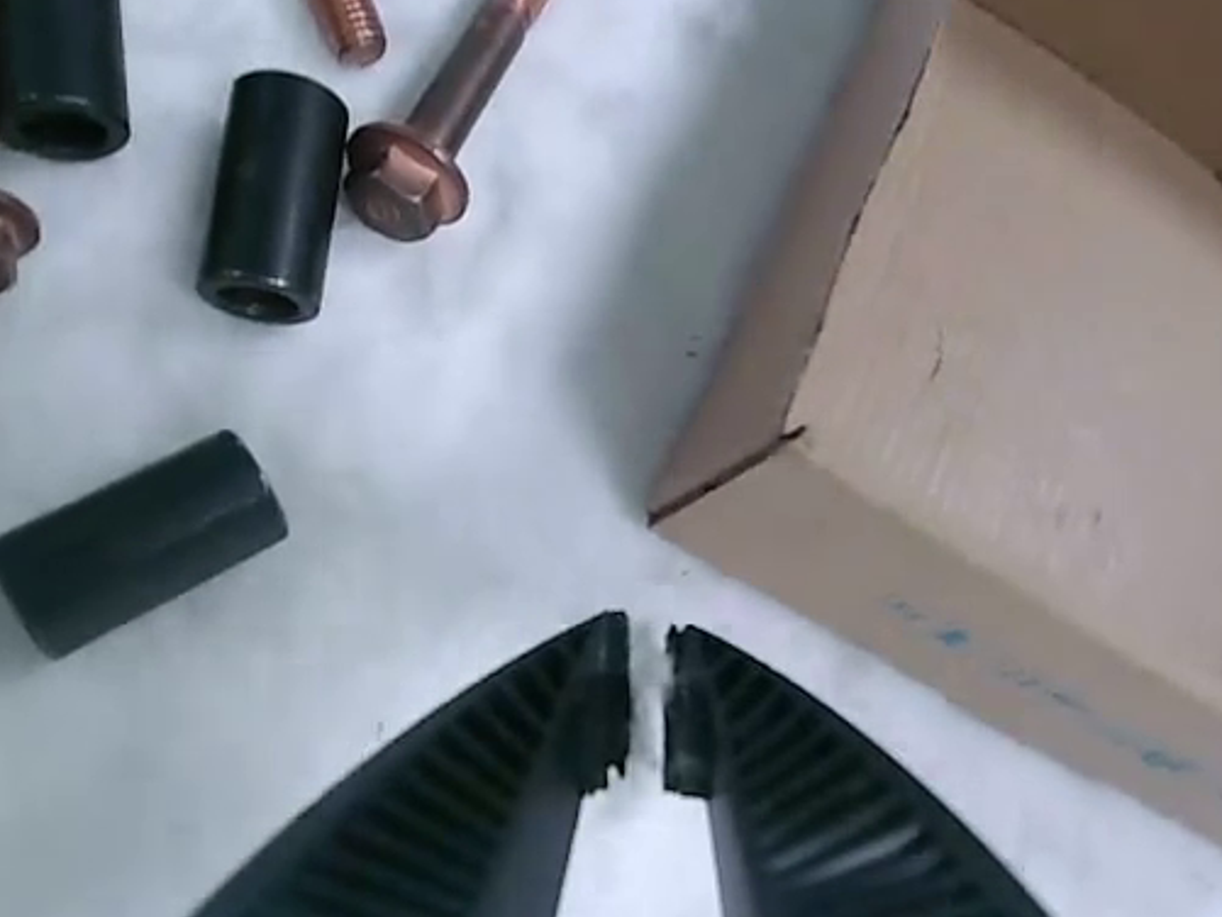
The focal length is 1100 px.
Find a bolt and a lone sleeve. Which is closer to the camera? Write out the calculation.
Bolt: at (467, 67), depth: about 18.1 cm
Lone sleeve: at (140, 545), depth: about 14.3 cm
Compare the depths: 14.3 < 18.1
Closer to the camera: lone sleeve
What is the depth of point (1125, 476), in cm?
22.7
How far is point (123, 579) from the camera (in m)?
0.142
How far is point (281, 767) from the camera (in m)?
0.156
